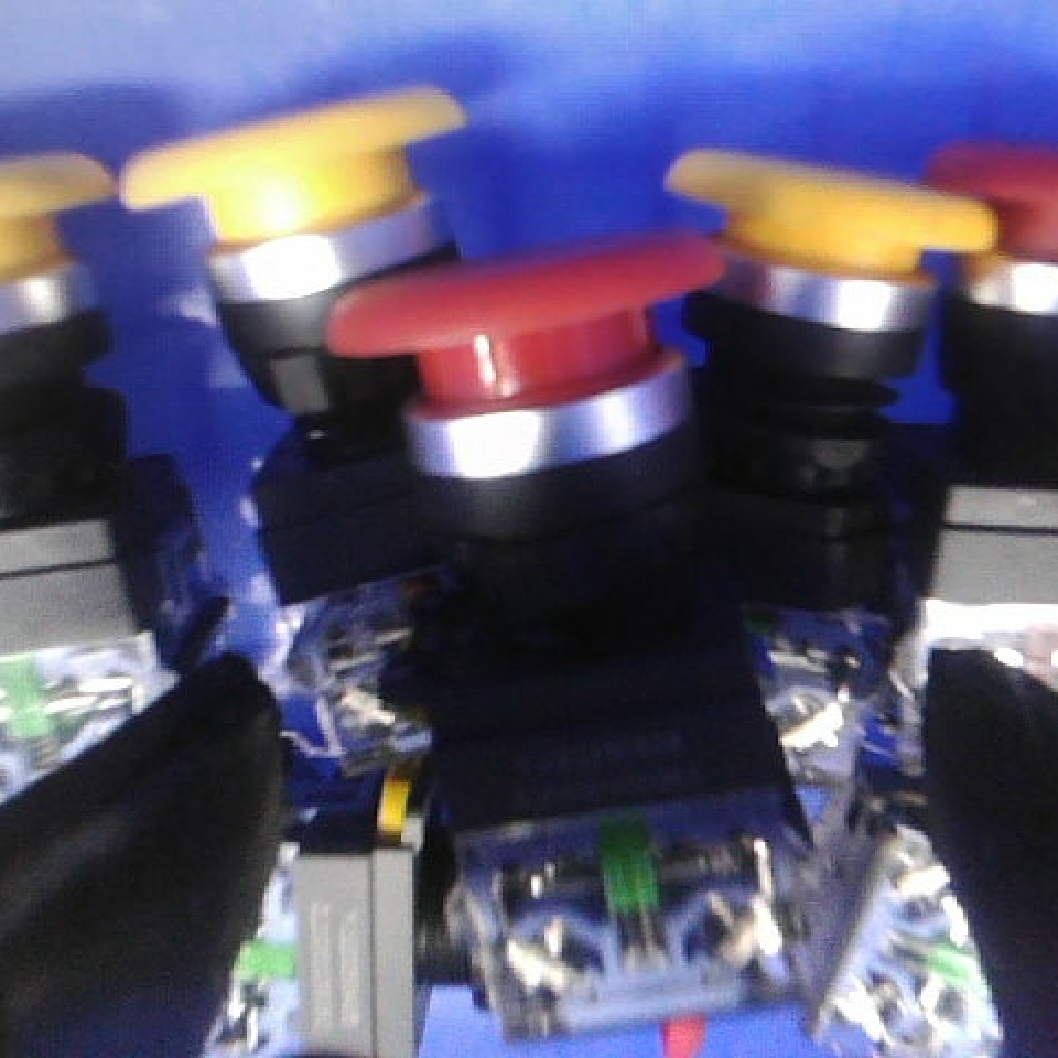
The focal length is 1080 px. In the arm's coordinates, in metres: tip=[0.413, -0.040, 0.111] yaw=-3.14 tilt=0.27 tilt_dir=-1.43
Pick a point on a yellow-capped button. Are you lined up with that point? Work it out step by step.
Yellow-capped button: pixel (325, 166)
Going straight down, the gripper lands at: (590, 794)
Error right in the picture ≈ -0.027 m
Error up in the picture ≈ 0.062 m
Picture right, in the arm's axes = (cos(yaw), sin(yaw)) = (cos(-3.14), sin(-3.14)) = (-1.000, -0.002)
Picture up, in the arm's axes = (-sin(yaw), cos(yaw)) = (0.002, -1.000)
Move = error right × picture right + error up × picture up = -0.027 × (-1.000, -0.002) + 0.062 × (0.002, -1.000) = (0.027, -0.062) m
Target = tip + move = (0.413, -0.040) + (0.027, -0.062) = (0.440, -0.102) m
Distance to move = √(0.027² + (-0.062)²) = 0.068 m
Lined up (within 0.02 m)? 0.068 ≥ 0.02, so no
